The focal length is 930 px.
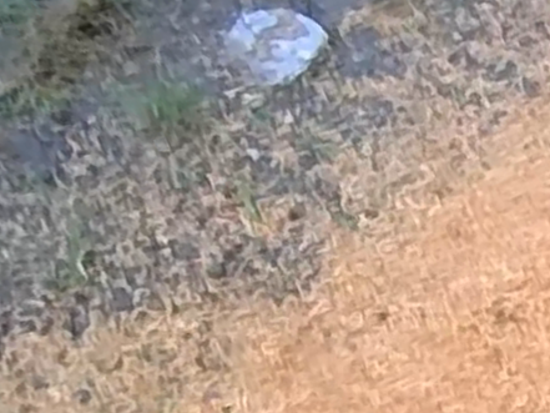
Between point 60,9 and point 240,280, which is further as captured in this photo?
point 60,9

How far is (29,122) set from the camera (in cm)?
133.1

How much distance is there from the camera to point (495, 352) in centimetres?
110.0

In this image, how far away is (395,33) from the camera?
138.6 cm

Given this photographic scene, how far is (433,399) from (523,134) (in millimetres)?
414

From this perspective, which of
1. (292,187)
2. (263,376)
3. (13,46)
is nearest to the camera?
(263,376)

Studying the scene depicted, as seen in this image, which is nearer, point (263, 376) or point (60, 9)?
point (263, 376)

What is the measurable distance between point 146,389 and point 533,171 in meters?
0.572

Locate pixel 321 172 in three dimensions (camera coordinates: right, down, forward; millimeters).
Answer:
(63, -46, 1274)

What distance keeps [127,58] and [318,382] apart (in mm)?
570

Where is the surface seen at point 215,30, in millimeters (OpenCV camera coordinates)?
(-87, -263, 1421)

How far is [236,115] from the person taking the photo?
1.335m

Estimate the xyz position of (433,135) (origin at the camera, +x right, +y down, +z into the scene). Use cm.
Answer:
(22.0, -9.9, 128.3)

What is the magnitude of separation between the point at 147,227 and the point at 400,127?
36.7 centimetres

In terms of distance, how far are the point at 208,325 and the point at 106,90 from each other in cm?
38.6

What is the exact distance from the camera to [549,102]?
129.4 cm

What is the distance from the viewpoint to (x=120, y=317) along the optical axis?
1.198 meters

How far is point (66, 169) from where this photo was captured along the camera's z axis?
1294 millimetres

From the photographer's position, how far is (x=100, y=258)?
1232mm

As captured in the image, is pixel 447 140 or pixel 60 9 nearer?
pixel 447 140

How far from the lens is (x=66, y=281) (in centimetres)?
121.8

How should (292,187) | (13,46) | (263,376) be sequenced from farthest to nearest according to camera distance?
1. (13,46)
2. (292,187)
3. (263,376)

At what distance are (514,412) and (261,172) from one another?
0.467 m
